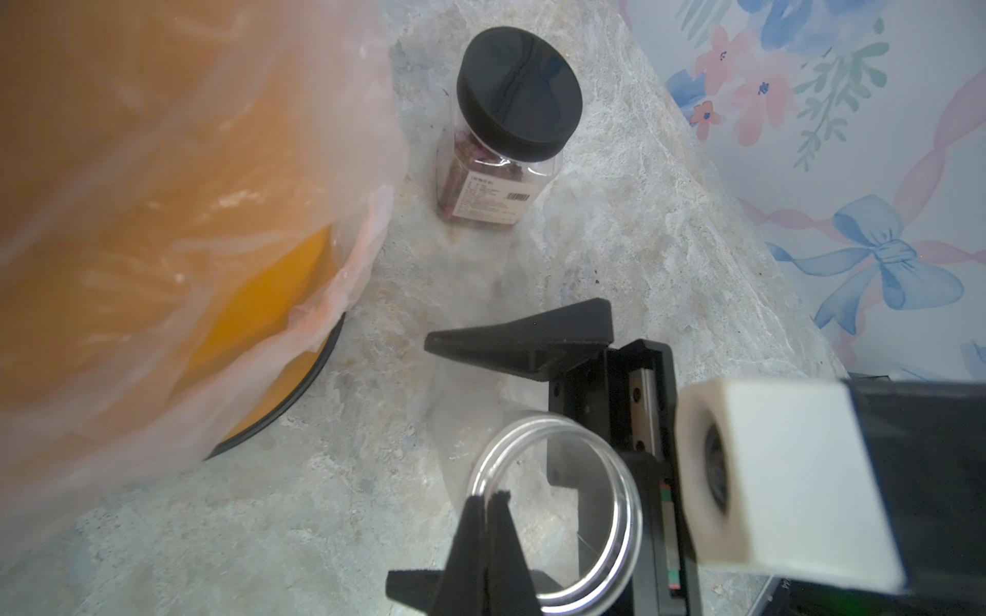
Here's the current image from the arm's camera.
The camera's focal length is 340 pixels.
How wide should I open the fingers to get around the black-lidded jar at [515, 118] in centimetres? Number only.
8
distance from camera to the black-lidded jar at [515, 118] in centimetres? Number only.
21
